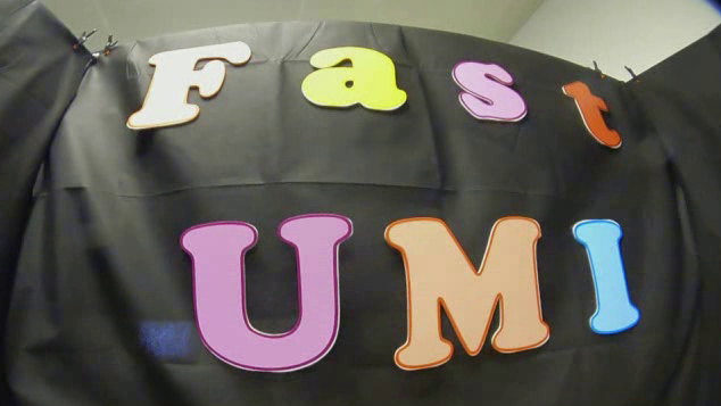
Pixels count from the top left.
**Question:** what depth is pixel (214,224) at
[cm] Tell me briefly.
**Answer:** Looks like 65.5 cm.

**Question:** Distance of pixel (276,362) from the lens in cm? Tell me briefly.
**Answer:** Depth: 56.9 cm.

**Question:** Looking at this photo, what's the depth of pixel (359,344) in cm? Tell me briefly.
**Answer:** That's 59.8 cm.

**Question:** Length of the straight line joining pixel (191,289) and pixel (214,224) in cm? Tell me briefly.
**Answer:** Somewhere around 14.8 cm.

**Question:** How far apart are pixel (469,320) and pixel (359,344) in real space, point to point in cm? Tell me briefly.
**Answer:** They're about 21.3 cm apart.

**Question:** Hey, which is nearer the camera, pixel (469,320) or pixel (260,167)? Tell me briefly.
**Answer:** Looks like pixel (469,320).

**Question:** Depth estimate for pixel (191,289), please. [cm] Tell me briefly.
**Answer:** About 60.4 cm from the camera.

**Question:** Give the depth of pixel (66,307) relative to the camera. [cm] Tell me briefly.
**Answer:** The depth is 52.4 cm.

